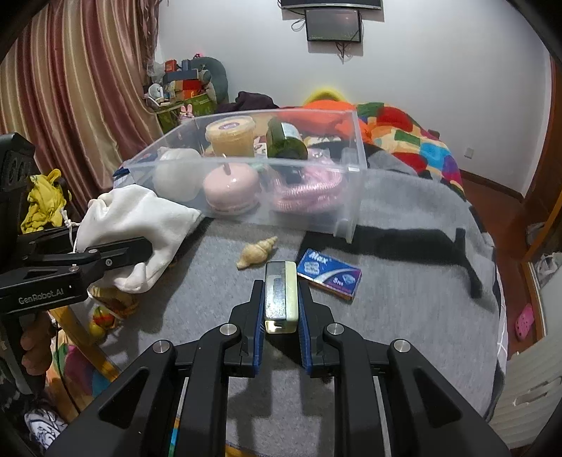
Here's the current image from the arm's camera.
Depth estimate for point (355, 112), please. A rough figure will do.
24 cm.
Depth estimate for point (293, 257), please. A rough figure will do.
18 cm.
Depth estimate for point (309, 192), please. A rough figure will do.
17 cm.
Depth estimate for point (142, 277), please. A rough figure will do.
13 cm.
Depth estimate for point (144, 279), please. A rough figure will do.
13 cm.
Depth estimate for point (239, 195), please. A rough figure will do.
19 cm.
